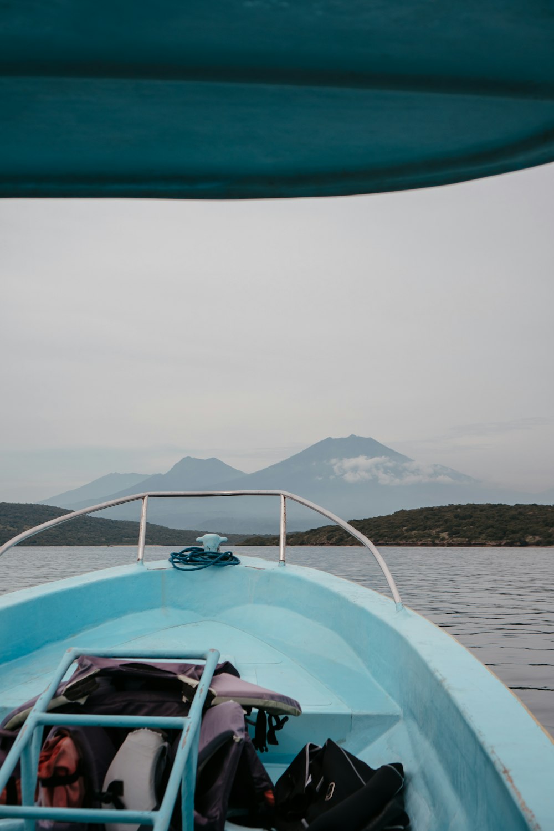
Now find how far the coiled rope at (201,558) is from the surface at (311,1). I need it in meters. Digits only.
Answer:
2.84
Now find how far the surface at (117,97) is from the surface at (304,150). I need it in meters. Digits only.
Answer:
0.35
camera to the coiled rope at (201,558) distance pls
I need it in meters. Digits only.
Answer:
3.79
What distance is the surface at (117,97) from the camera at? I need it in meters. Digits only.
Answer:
1.43
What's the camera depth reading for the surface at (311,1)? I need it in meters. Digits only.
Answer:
1.36
